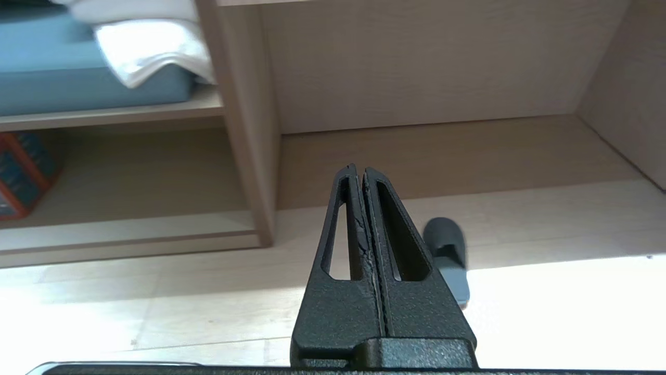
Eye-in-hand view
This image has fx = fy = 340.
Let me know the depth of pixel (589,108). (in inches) 48.8in
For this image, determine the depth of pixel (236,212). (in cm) 90.9cm
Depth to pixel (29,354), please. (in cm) 72.3cm
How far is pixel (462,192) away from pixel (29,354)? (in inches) 45.4in
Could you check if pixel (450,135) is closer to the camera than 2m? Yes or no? yes
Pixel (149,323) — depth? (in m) 0.768m
